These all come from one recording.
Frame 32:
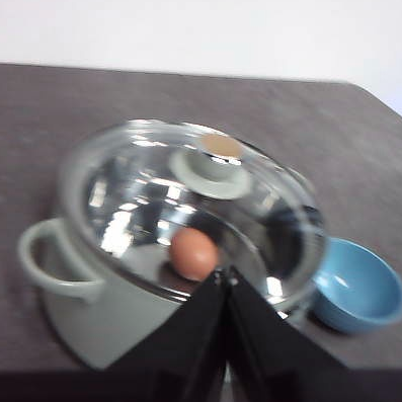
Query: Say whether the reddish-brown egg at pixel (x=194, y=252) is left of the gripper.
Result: yes
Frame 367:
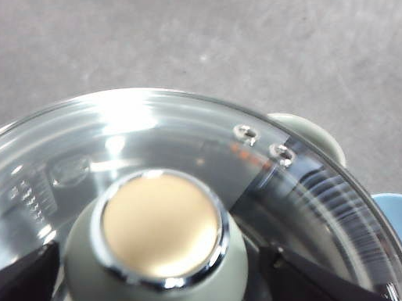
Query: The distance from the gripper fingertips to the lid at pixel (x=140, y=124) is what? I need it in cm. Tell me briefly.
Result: 11.1 cm away.
